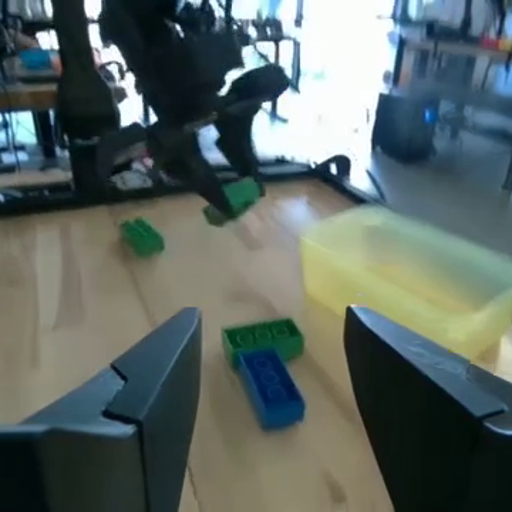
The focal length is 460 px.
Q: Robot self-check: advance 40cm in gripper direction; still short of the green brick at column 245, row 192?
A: No.
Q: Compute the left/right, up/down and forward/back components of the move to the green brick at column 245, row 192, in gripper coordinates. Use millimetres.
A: Left 7mm, down 37mm, forward 299mm.
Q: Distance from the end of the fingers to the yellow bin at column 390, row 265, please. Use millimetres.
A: ~443mm.
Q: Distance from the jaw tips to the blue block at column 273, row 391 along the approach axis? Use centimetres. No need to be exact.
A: ~18cm.
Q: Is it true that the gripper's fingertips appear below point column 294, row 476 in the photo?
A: No.
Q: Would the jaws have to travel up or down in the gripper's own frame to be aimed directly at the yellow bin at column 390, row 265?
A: Down.
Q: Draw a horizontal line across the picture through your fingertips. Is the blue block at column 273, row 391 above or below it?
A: Below.
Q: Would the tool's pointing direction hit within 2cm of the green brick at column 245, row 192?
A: No.
